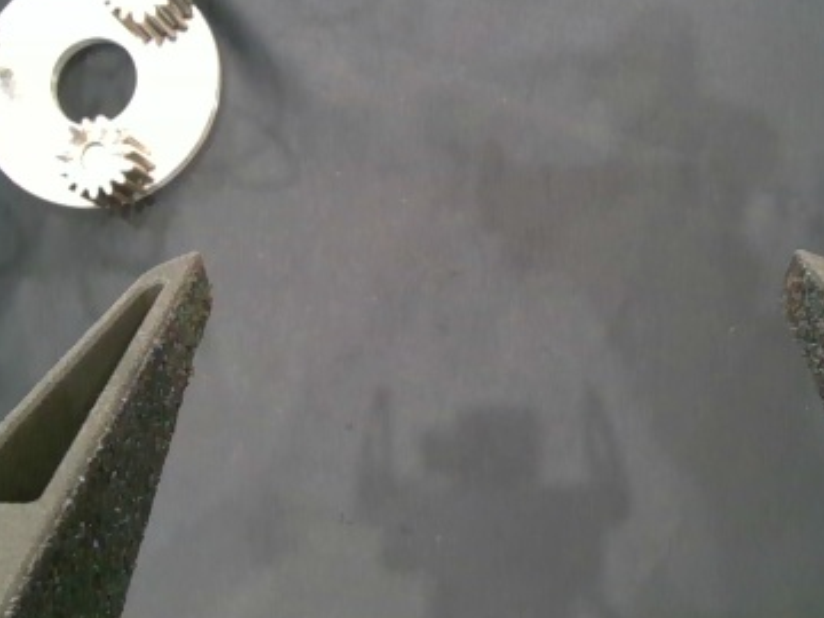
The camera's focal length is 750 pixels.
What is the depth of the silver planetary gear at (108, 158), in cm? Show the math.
Actual size ~ 4.1 cm
Edges: (81, 196), (127, 133)
Size in pixels = sqrt((127 - 81)**2 + (196 - 133)**2) = 78 px
Distance = focal length * actual size / size in pixels = 750 * 4.1 / 78 = 39.4 cm
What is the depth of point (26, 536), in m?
0.073
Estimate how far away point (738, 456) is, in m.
0.363
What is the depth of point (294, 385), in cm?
38.4
